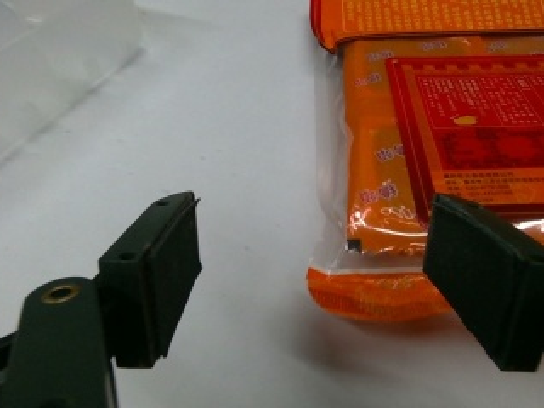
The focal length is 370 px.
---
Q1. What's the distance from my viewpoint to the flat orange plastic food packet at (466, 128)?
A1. approximately 0.159 metres

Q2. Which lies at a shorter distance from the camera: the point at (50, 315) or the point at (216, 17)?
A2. the point at (50, 315)

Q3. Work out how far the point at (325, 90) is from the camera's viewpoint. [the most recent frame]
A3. approximately 0.222 metres

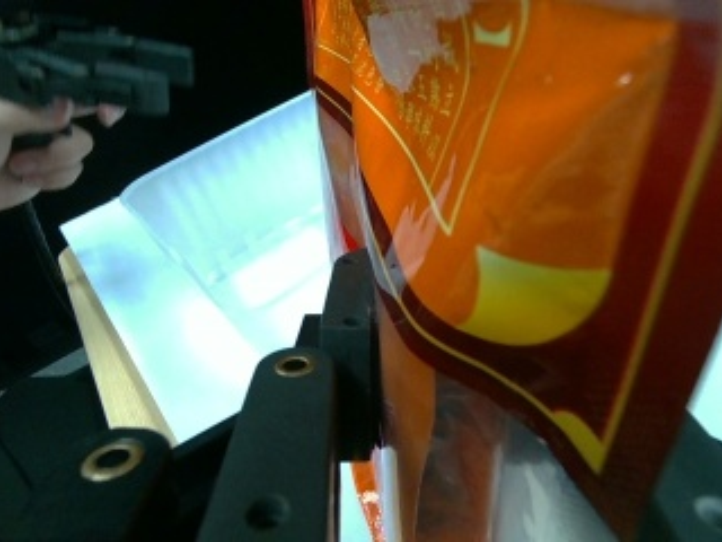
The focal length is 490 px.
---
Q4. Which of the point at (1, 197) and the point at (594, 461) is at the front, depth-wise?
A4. the point at (594, 461)

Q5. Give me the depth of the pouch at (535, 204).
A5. approximately 0.048 metres

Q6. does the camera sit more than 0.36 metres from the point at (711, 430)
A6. nope

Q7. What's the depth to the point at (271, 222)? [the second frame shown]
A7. approximately 0.401 metres

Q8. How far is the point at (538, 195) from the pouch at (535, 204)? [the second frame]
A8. approximately 0.001 metres

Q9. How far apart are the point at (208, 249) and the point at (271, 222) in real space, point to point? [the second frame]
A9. approximately 0.055 metres

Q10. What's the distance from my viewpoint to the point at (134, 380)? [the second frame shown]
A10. approximately 0.321 metres

